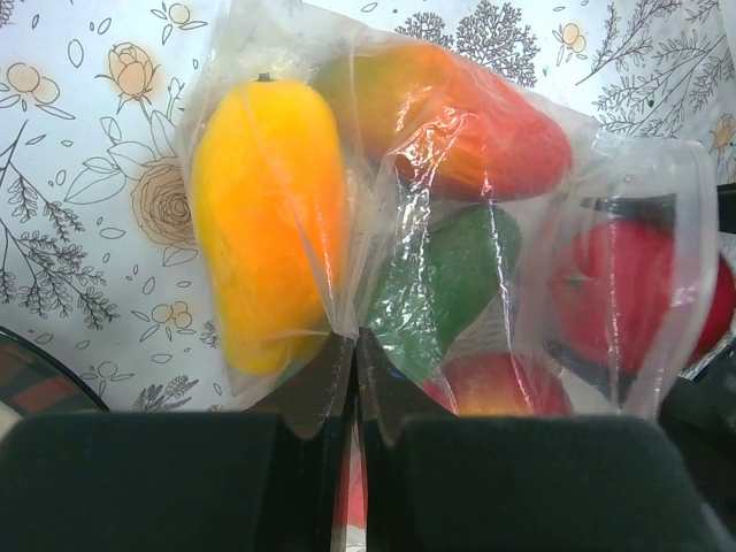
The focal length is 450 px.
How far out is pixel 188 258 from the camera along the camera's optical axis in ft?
0.678

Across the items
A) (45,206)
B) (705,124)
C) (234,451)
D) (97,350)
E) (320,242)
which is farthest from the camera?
(705,124)

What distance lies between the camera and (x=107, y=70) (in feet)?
0.582

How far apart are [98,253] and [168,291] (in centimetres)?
3.3

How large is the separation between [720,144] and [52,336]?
1.281 ft

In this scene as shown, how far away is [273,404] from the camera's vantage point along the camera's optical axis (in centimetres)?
8.2

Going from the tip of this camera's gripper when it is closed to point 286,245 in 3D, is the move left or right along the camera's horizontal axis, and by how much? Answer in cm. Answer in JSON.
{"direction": "left", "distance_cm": 2.4}

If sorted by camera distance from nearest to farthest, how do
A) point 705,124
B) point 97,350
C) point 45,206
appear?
point 45,206
point 97,350
point 705,124

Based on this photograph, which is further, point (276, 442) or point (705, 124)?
point (705, 124)

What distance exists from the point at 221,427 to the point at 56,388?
185 millimetres

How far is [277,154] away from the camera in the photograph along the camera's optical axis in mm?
157

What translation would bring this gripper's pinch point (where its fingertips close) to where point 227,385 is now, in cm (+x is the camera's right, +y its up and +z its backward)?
(-6.6, -3.6, -8.0)

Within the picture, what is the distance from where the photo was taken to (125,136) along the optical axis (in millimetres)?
186

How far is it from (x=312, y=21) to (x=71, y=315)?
0.167 m

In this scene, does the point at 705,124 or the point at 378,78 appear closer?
the point at 378,78

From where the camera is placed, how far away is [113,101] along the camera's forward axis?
0.593ft

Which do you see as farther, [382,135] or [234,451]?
[382,135]

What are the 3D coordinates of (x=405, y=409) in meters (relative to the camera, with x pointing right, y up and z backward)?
(0.008, -0.023, -0.079)

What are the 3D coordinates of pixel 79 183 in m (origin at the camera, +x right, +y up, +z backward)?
(-0.116, 0.040, -0.185)

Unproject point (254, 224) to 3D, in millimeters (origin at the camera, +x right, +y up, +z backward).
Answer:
(-37, 19, -158)

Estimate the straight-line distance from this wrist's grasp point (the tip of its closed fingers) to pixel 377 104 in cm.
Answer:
10.1

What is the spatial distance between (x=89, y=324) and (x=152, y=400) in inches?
1.88

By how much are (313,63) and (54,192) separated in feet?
0.398

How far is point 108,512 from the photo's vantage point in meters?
0.029

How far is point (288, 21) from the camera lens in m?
0.191

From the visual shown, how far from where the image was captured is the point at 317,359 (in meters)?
0.109

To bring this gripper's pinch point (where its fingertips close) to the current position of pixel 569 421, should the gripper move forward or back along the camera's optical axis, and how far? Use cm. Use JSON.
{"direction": "back", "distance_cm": 11.6}
